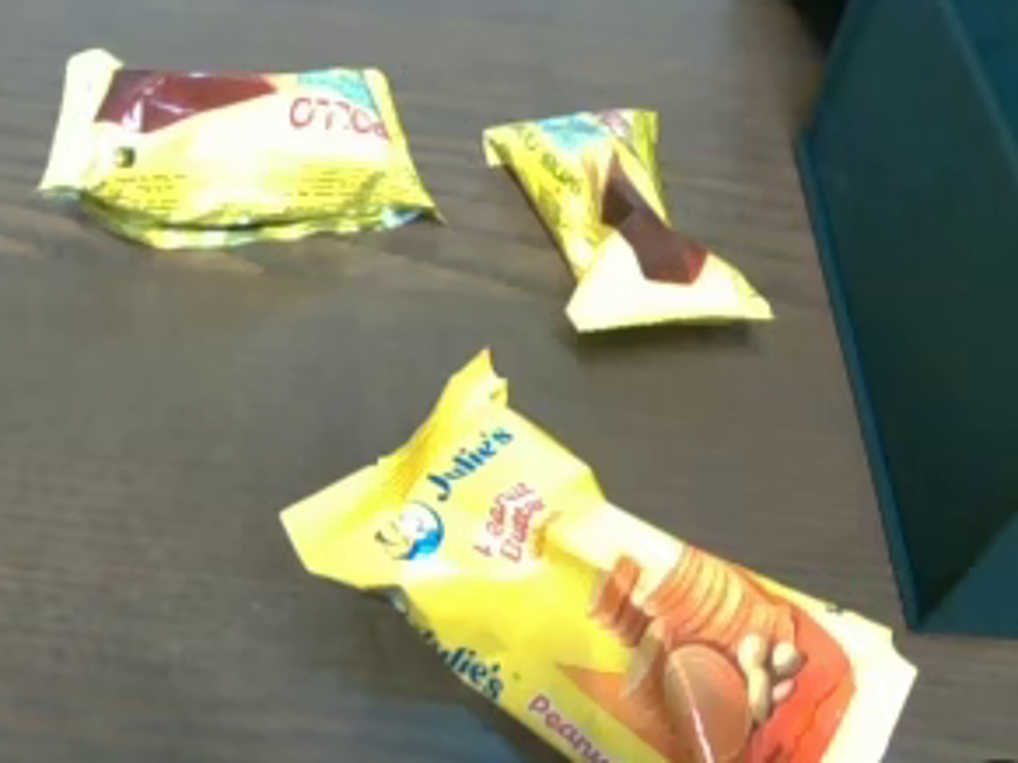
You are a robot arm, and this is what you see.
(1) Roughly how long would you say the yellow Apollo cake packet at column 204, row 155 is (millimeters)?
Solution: ~95 mm
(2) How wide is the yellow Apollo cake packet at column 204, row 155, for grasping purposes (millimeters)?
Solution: ~46 mm
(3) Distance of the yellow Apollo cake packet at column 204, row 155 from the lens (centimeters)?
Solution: ~29.9 cm
